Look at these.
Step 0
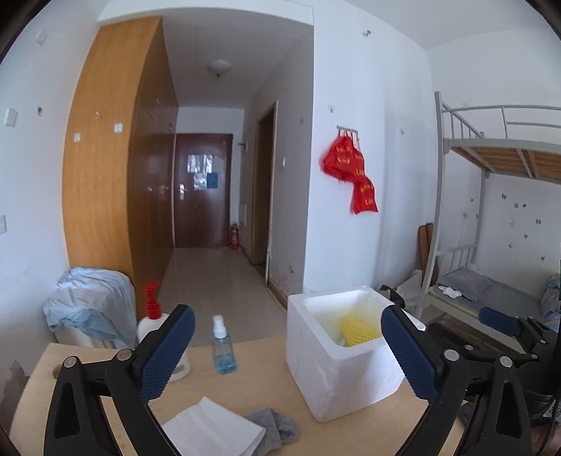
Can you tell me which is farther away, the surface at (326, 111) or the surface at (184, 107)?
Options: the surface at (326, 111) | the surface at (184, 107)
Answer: the surface at (184, 107)
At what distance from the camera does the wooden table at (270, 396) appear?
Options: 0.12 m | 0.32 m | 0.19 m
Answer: 0.32 m
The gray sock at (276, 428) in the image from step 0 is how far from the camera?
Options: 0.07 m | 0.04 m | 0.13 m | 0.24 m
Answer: 0.24 m
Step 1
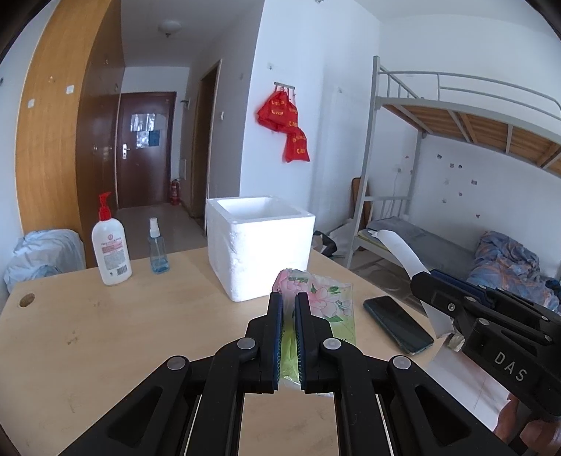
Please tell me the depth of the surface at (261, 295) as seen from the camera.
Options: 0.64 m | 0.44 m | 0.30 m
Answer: 0.44 m
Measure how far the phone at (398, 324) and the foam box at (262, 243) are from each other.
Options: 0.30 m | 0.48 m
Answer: 0.30 m
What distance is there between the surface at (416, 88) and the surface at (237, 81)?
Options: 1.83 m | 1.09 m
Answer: 1.83 m
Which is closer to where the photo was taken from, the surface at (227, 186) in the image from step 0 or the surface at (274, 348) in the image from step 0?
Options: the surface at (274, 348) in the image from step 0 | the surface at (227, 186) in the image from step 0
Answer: the surface at (274, 348) in the image from step 0
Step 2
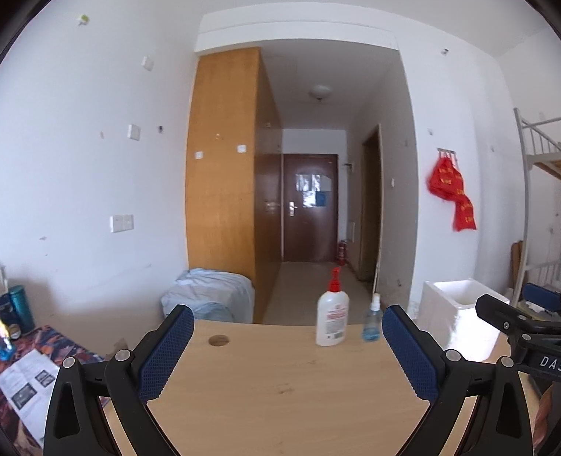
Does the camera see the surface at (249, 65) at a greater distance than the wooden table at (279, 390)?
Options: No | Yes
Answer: Yes
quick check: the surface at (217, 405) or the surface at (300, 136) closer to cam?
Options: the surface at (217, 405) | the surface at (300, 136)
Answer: the surface at (217, 405)
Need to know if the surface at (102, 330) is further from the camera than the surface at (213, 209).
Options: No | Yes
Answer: No
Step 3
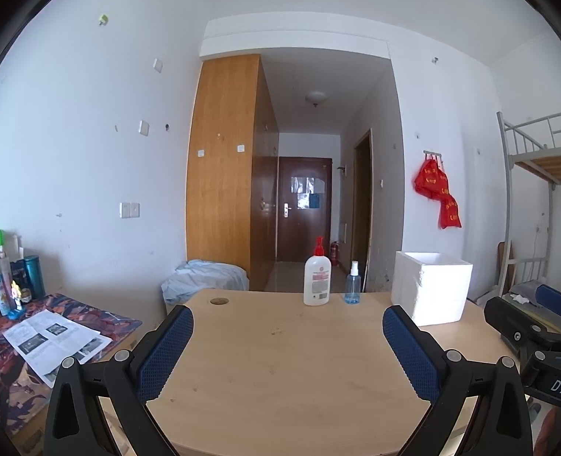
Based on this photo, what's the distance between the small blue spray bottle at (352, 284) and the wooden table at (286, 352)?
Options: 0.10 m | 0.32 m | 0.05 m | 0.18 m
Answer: 0.32 m
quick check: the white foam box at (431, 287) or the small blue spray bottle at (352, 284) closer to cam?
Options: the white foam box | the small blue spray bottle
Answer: the white foam box
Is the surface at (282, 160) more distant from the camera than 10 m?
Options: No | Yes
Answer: No
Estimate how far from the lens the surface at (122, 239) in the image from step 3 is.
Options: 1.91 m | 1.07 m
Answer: 1.07 m
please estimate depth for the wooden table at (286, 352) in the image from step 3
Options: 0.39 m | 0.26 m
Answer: 0.39 m
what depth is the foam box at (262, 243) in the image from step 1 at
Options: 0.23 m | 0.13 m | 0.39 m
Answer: 0.39 m
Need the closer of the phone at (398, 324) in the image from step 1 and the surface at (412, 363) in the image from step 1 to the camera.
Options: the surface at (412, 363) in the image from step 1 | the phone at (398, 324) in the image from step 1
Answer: the surface at (412, 363) in the image from step 1
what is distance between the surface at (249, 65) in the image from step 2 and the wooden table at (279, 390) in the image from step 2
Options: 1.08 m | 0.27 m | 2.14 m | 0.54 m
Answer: 2.14 m
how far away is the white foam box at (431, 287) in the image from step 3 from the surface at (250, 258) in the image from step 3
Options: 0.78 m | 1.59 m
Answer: 1.59 m
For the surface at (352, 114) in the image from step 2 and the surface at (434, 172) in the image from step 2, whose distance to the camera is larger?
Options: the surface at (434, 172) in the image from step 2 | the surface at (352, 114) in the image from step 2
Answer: the surface at (352, 114) in the image from step 2
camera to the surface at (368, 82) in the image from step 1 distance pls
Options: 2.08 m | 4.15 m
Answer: 2.08 m
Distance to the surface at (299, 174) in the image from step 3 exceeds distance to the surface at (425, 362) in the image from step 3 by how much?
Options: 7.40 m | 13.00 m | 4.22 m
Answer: 4.22 m
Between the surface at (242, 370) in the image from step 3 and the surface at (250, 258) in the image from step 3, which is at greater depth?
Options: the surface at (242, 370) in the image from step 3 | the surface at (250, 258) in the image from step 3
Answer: the surface at (250, 258) in the image from step 3
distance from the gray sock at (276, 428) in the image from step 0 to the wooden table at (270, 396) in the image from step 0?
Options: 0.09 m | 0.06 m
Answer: 0.09 m
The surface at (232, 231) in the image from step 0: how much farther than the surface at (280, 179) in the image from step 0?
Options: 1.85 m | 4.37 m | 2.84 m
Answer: 1.85 m
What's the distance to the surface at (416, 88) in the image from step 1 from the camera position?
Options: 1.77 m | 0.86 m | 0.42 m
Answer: 1.77 m
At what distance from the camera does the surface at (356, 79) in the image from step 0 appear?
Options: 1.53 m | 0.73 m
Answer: 1.53 m
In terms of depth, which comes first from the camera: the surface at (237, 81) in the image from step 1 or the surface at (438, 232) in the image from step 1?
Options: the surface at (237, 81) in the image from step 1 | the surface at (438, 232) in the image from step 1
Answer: the surface at (237, 81) in the image from step 1
